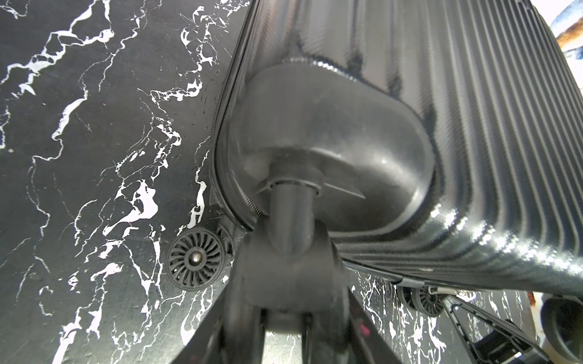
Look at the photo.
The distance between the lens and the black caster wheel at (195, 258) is 0.222 m.
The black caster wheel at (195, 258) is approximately 0.060 m in width.
